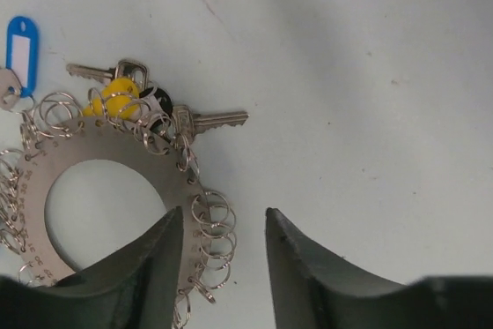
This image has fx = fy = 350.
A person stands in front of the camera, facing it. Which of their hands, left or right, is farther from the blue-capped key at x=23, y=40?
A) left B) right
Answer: A
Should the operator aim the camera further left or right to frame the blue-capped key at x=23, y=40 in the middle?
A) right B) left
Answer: B
